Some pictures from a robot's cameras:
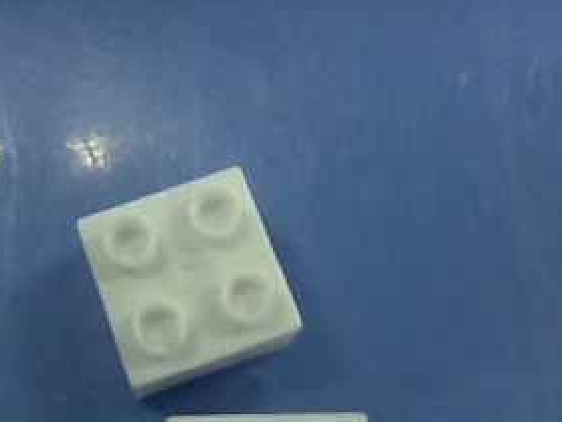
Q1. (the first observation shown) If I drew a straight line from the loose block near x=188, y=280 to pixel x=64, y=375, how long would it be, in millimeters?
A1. 34

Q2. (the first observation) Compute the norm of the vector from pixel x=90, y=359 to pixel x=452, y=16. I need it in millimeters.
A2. 109

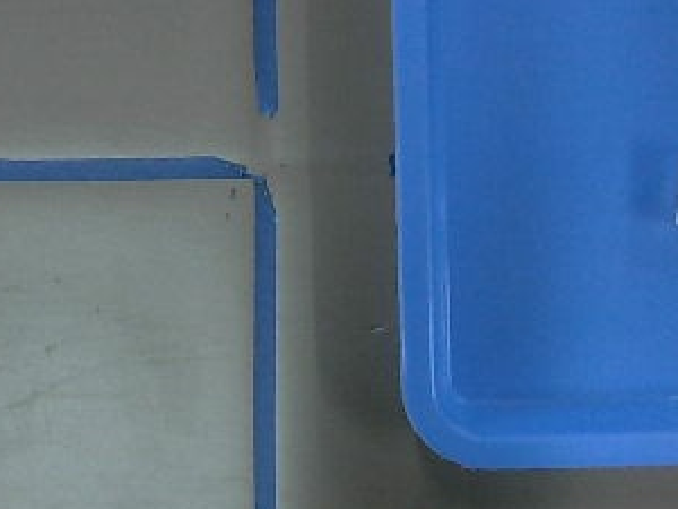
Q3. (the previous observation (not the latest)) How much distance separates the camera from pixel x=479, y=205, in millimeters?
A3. 196

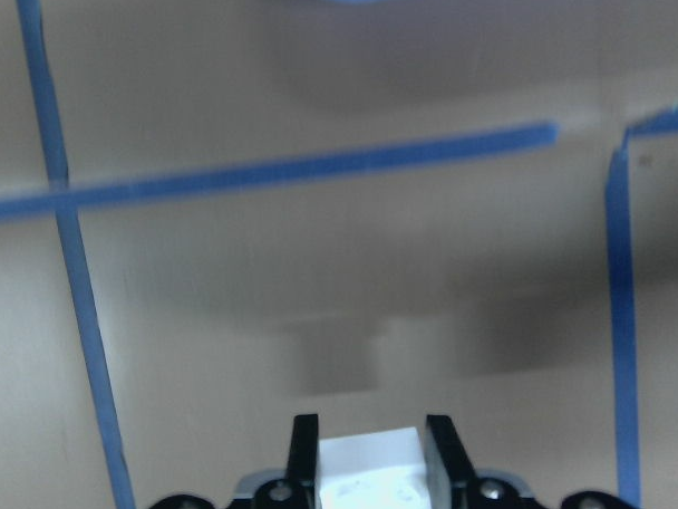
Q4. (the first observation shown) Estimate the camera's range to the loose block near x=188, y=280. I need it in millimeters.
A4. 166

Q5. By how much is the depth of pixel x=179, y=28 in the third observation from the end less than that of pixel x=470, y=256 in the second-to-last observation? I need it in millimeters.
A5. 281

